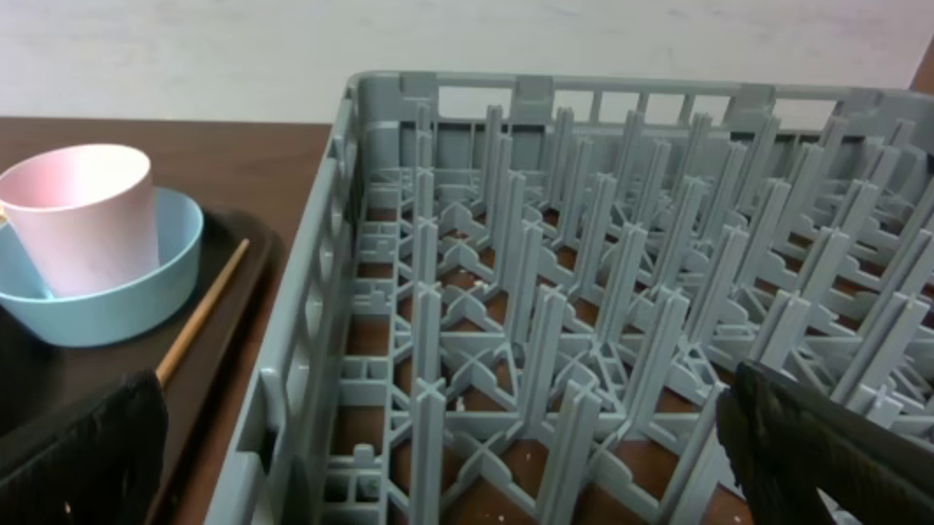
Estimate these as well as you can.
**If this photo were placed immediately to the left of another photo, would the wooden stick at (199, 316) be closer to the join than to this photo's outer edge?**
no

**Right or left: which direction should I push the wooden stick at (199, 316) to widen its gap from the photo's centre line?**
left

